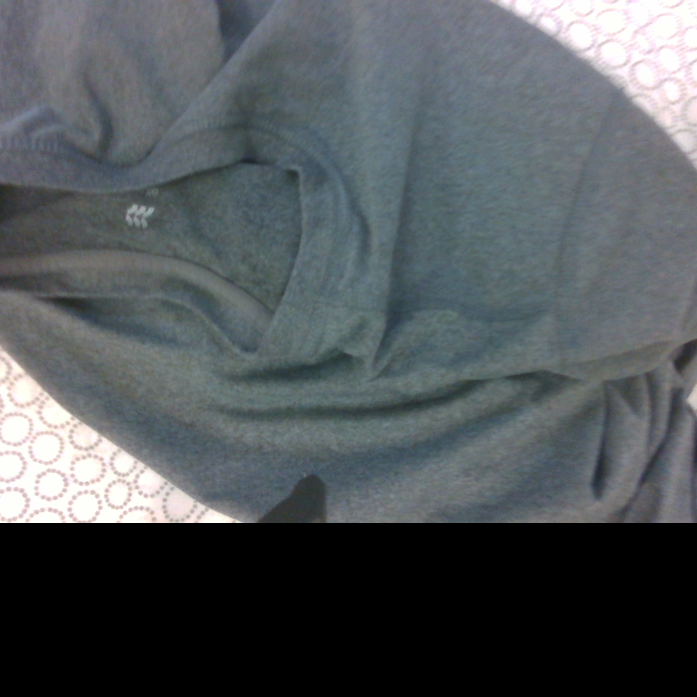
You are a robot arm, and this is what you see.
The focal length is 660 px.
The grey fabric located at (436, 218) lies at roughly 11.4 inches from the camera.
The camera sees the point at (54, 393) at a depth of 11.2 inches.
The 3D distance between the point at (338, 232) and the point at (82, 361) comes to 4.8 inches.
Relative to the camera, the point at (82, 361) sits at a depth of 11.3 inches.
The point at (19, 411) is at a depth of 11.5 inches.
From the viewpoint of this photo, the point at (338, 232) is 11.1 inches away.
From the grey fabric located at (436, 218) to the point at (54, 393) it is 7.1 inches.
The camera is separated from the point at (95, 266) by 11.4 inches.
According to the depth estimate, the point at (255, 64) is 11.7 inches from the camera.
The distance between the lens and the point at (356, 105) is 11.6 inches.
